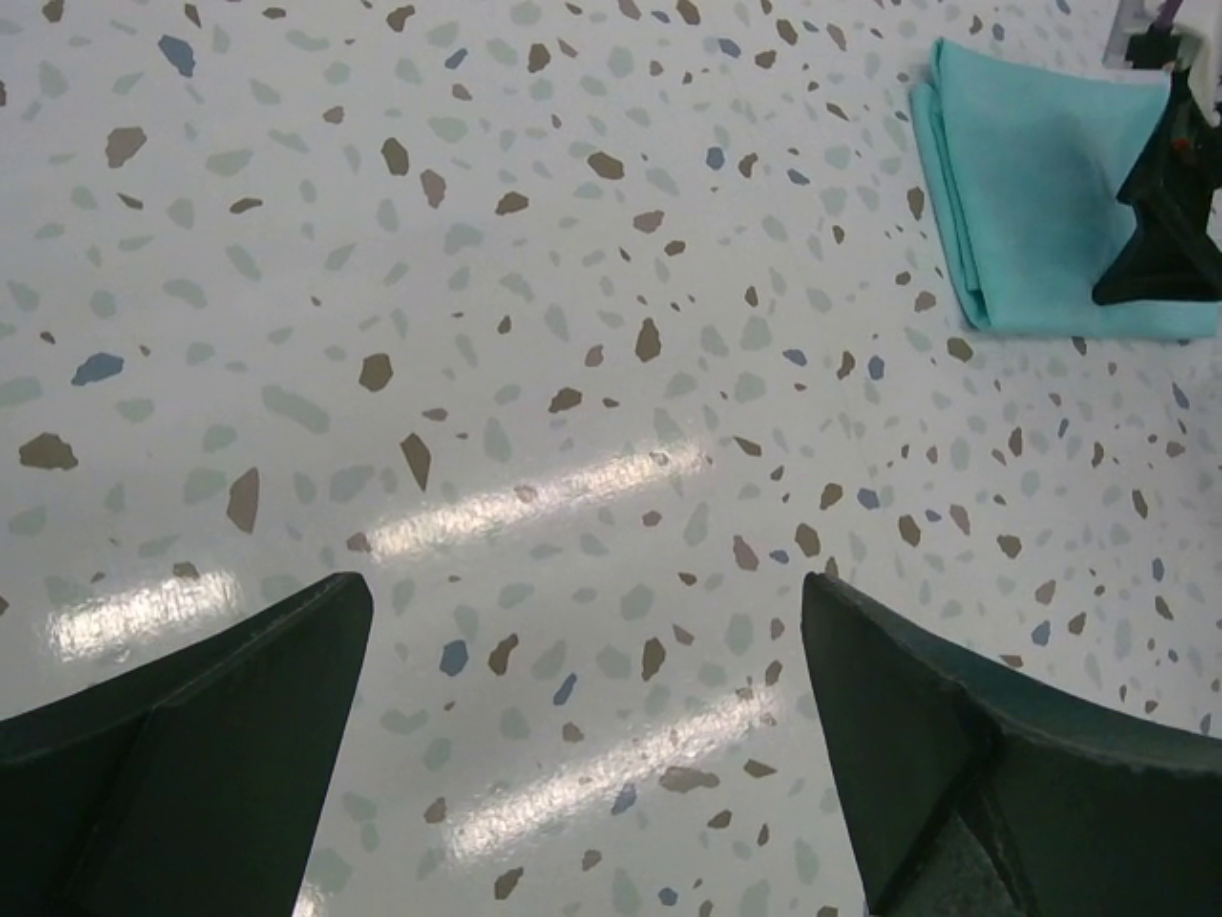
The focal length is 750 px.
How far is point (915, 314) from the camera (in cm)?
46.9
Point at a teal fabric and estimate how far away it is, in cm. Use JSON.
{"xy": [1028, 148], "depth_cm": 50.2}
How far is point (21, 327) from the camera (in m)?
0.298
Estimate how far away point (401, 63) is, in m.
0.380
